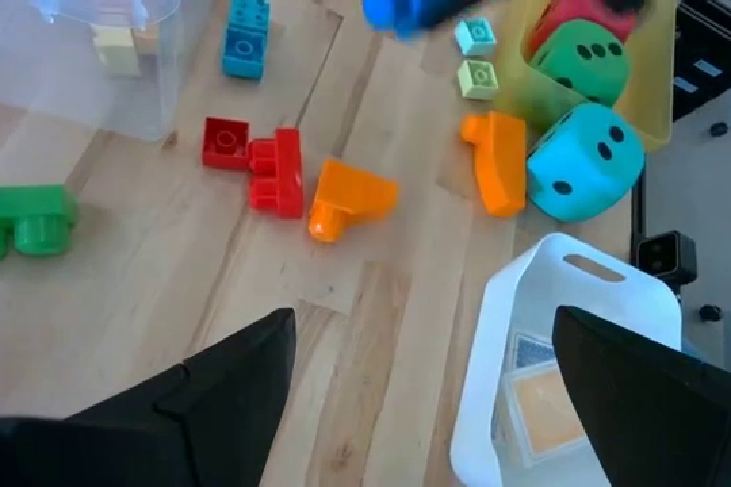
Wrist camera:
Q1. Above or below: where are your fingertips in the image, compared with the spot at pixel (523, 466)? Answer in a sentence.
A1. The fingertips appear above the spot at pixel (523, 466) in the image.

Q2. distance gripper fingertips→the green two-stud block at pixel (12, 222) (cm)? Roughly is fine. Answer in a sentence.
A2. The Euclidean distance from the gripper fingertips to the green two-stud block at pixel (12, 222) is 28 cm.

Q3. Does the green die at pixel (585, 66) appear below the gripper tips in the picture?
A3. No.

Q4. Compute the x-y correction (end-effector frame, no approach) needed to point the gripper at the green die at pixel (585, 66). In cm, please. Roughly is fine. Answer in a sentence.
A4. Aligning the claw with the green die at pixel (585, 66) in the gripper's frame takes 17 cm right and 8 cm up.

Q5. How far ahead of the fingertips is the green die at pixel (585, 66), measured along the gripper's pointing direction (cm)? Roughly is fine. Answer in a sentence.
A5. Looking down the gripper's axis, the fingertips are behind the green die at pixel (585, 66) by 35 cm.

